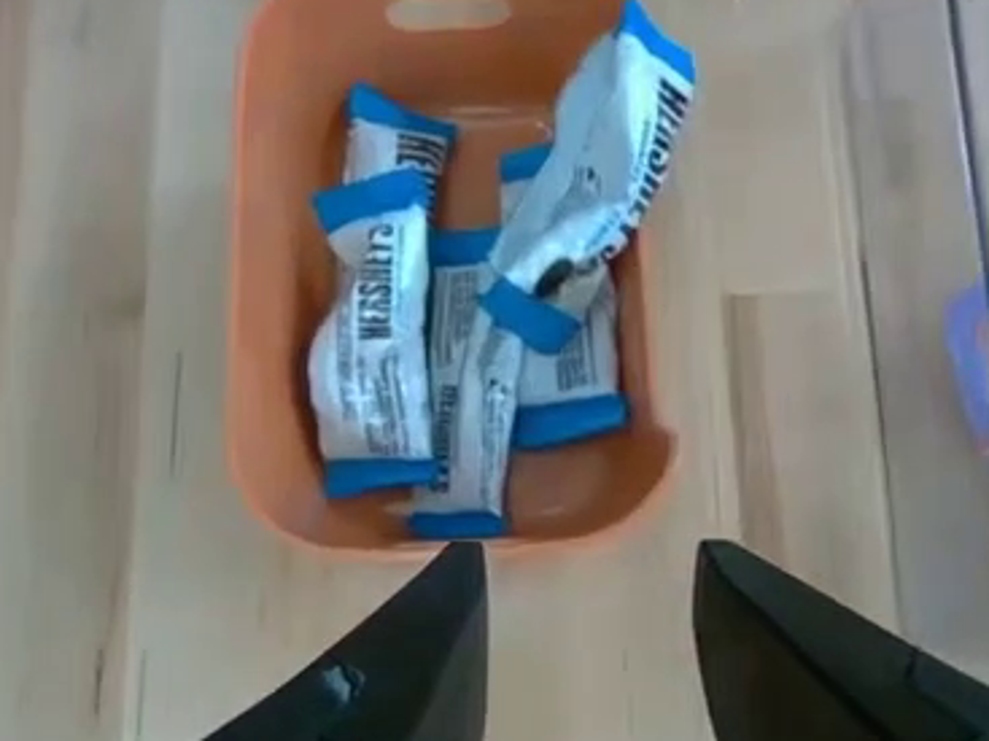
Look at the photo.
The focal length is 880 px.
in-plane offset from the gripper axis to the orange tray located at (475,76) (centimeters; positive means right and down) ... (-2.7, -6.5)
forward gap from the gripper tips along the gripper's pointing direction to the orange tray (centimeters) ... 18.8
